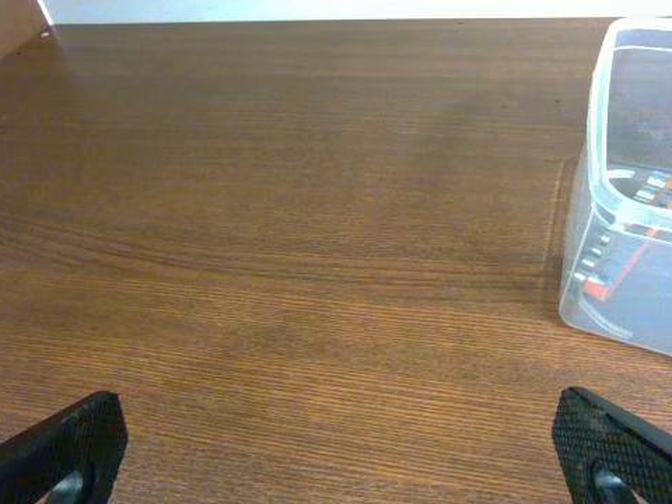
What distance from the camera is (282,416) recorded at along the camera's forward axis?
23.0 cm

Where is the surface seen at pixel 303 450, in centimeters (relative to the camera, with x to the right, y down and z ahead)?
(-1.6, 9.5, 21.8)

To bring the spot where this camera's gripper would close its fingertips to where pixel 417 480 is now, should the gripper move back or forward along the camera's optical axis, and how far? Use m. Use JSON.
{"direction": "forward", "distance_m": 0.109}

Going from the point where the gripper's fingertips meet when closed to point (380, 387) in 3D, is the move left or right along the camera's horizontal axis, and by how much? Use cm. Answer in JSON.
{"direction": "right", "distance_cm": 2.2}

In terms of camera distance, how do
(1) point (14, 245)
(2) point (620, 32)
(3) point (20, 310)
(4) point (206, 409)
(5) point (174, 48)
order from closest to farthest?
(4) point (206, 409) < (2) point (620, 32) < (3) point (20, 310) < (1) point (14, 245) < (5) point (174, 48)

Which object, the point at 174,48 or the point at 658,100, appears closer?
the point at 658,100

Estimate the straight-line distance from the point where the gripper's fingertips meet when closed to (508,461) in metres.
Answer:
0.149

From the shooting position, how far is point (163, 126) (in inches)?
17.00

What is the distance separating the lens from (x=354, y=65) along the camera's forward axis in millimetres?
482

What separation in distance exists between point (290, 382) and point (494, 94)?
32.7 cm

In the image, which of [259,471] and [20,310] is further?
[20,310]

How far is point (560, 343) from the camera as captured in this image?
0.242 metres

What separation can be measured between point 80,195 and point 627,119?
417 millimetres

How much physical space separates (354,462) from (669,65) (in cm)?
30.2

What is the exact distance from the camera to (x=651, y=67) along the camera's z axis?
283 mm

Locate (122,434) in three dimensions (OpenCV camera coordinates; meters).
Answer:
(-0.045, 0.039, 0.097)

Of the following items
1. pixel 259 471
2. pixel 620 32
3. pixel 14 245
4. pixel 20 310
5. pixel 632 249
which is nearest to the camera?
pixel 632 249

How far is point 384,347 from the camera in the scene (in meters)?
0.251

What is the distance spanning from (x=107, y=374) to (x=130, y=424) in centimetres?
3.7

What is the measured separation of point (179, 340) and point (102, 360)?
0.146 feet

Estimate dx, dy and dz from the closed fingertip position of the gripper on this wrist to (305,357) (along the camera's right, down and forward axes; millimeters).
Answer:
(-17, 24, 156)

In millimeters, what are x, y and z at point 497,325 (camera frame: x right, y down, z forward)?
(91, 41, 254)

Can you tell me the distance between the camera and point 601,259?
197 millimetres

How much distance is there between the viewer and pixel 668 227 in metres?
0.171

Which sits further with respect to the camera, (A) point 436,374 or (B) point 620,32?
(B) point 620,32

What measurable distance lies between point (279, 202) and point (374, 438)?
0.617 ft

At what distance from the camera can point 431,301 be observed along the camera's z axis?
269mm
